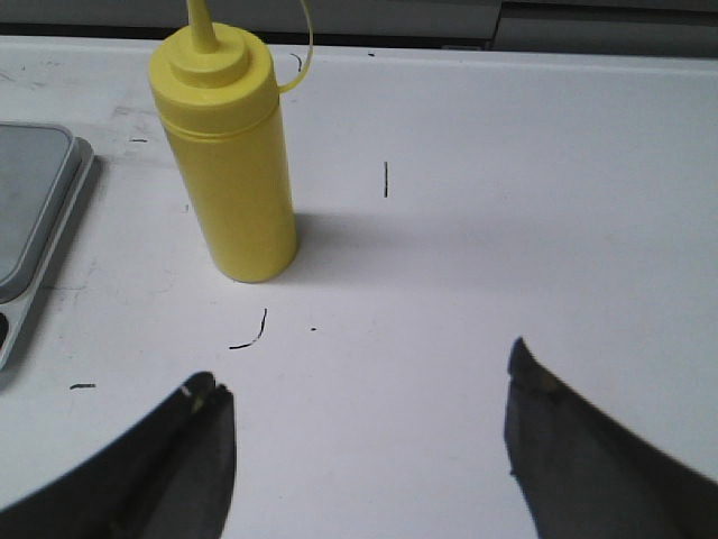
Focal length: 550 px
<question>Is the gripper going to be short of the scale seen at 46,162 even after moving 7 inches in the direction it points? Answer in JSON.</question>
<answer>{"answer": true}</answer>
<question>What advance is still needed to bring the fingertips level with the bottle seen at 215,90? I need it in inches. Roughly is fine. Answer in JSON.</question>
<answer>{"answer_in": 7}</answer>
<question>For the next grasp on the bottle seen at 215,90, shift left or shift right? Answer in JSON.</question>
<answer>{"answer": "left"}</answer>
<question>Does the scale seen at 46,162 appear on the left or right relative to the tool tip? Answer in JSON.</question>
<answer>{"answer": "left"}</answer>
